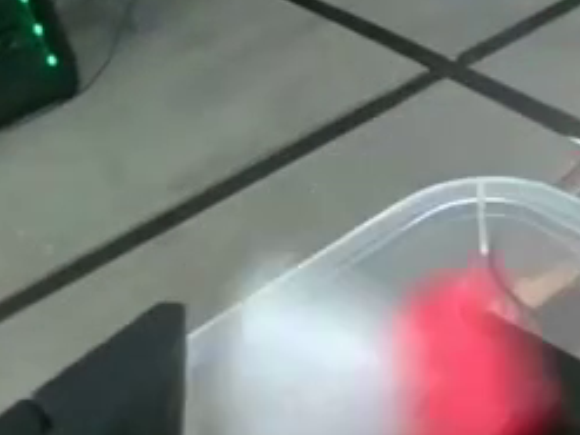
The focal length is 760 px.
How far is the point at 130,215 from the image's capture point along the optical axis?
2.03m

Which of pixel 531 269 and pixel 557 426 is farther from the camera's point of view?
pixel 531 269

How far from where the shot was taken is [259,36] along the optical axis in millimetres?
2690

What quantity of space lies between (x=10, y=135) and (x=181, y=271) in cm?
106.5

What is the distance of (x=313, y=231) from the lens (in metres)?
1.83

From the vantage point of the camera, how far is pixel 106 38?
2947 millimetres

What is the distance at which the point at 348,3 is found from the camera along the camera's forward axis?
8.962ft

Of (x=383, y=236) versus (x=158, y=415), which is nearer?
(x=158, y=415)

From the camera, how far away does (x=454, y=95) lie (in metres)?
2.15

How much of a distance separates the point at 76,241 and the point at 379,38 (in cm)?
118.2

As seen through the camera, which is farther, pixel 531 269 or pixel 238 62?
pixel 238 62

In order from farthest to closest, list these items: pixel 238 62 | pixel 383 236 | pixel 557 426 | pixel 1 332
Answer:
pixel 238 62 > pixel 1 332 > pixel 383 236 > pixel 557 426

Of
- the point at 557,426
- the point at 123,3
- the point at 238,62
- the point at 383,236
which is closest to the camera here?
the point at 557,426

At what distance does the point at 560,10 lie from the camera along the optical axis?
240.2 cm

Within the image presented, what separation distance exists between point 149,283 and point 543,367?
1.76m

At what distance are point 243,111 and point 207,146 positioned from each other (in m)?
0.19

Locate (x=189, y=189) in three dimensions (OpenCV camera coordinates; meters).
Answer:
(-0.279, -0.077, 2.075)

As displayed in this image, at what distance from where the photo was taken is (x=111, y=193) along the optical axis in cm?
212.8

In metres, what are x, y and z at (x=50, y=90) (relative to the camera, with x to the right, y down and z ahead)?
(-0.840, -0.444, 2.611)

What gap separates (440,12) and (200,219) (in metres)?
1.16

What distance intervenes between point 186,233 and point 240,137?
0.42m

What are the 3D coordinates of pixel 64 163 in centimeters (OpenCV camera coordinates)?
(-69.5, -16.6, 230.1)

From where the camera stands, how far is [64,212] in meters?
2.10
